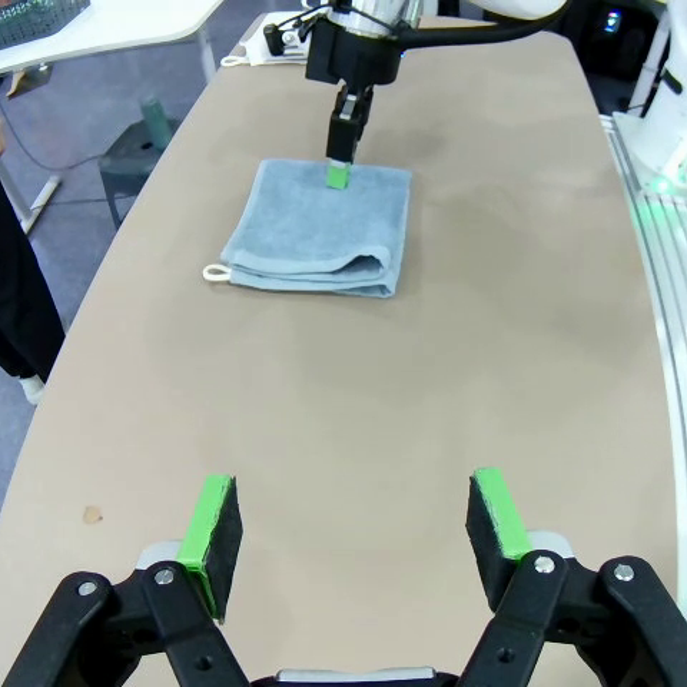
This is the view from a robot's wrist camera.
1. With pixel columns counted from the left edge, is the basket near (0, 25)'s column minus the centre column negative or positive?
Options: positive | negative
negative
2. If the robot turned its wrist camera as little as possible so that the basket near (0, 25) ended up dead centre, would it turn left or right?
Options: left | right
left
